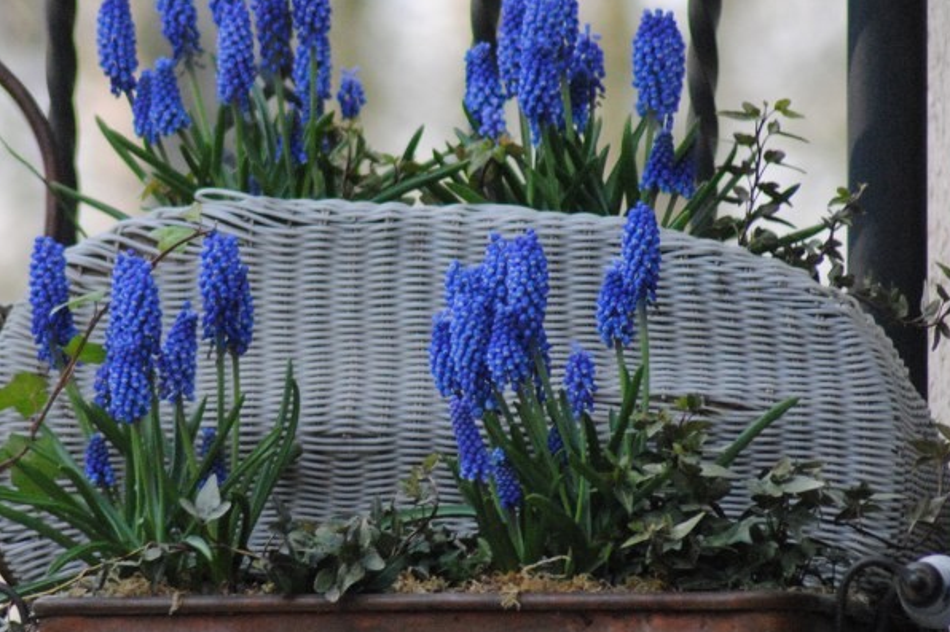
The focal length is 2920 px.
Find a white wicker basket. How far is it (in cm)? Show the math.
Position in the image: (396, 296)
Endpoints: (10, 316), (912, 387)
Size in the image = √((912 − 10)² + (387 − 316)²) = 905 px
Physical size ≈ 40.4 cm
Distance from the camera = focal length × physical size / size in the image = 2920 × 40.4 / 905 = 130.4 cm
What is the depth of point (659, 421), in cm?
123.7
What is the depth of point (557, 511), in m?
1.22
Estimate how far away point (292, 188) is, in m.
1.36
